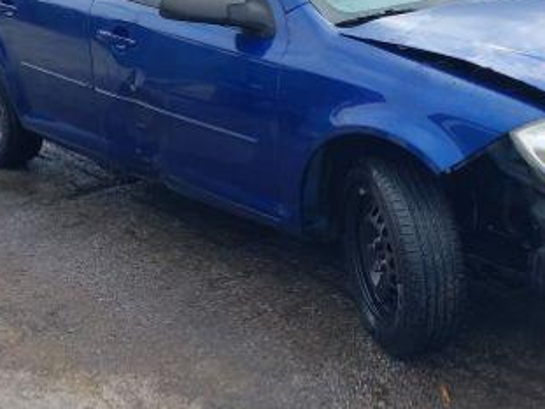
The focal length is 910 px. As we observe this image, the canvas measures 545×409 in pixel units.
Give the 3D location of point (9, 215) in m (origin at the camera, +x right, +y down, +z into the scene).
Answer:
(-1.35, 0.05, 4.91)

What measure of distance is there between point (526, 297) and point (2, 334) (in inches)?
82.4

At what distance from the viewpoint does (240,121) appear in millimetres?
3563

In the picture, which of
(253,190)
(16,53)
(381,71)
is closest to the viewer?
(381,71)

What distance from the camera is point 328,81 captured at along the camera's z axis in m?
3.18

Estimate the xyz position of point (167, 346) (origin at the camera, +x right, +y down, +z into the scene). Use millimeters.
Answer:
(-389, 529, 3544)

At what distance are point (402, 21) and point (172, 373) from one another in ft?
4.92

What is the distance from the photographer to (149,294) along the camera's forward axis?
3958 mm

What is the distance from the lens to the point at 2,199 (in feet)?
16.9

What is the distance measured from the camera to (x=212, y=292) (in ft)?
12.9

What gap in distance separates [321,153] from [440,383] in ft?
2.98

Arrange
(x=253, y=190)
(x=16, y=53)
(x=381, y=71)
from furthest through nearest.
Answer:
(x=16, y=53)
(x=253, y=190)
(x=381, y=71)

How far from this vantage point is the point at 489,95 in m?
2.80

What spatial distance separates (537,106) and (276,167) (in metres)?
1.10

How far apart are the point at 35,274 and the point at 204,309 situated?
0.88 meters

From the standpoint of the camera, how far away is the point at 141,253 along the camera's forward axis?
4349mm

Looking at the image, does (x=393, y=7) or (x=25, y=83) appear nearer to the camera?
(x=393, y=7)

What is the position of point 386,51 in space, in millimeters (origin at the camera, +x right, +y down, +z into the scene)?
(390, -524, 3087)

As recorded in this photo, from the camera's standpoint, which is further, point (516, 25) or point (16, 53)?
point (16, 53)

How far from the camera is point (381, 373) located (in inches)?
128

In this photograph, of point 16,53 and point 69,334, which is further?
point 16,53

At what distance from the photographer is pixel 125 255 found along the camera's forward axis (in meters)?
4.35

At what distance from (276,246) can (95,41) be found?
1.26 m
